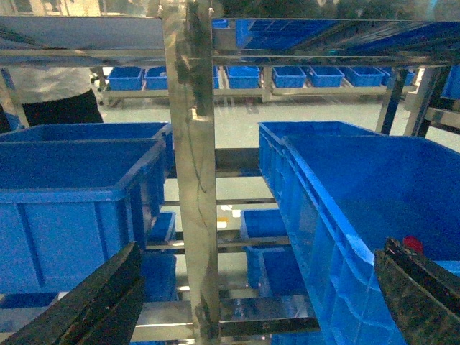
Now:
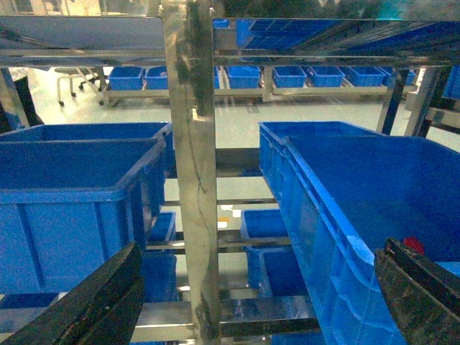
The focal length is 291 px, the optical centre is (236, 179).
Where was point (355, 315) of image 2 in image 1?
[354, 314]
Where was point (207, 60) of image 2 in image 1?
[206, 60]
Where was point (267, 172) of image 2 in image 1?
[266, 172]
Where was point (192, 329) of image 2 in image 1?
[192, 328]
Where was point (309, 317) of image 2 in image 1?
[308, 316]
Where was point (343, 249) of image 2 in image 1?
[342, 249]
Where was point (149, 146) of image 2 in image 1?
[149, 146]
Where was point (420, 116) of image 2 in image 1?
[419, 115]
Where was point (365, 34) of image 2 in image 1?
[364, 34]
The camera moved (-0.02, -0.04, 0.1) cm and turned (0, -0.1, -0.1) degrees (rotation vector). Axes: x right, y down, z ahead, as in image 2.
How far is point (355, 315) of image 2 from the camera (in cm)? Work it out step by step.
Same point in image 1: (354, 314)
Lens distortion: small
With the camera's turn undone = (354, 314) rotated by (0, 0.1, 0.1) degrees = (354, 314)
Shift in x = 354 - 355 = -1 px, too small to triangulate
Estimated depth ≈ 29.2 cm
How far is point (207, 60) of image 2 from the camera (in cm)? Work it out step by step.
Same point in image 1: (206, 60)
Lens distortion: small
With the camera's turn undone = (206, 60) rotated by (0, 0.1, 0.1) degrees = (207, 60)
Shift in x = 207 - 207 = 0 px, too small to triangulate
Estimated depth ≈ 23.0 cm
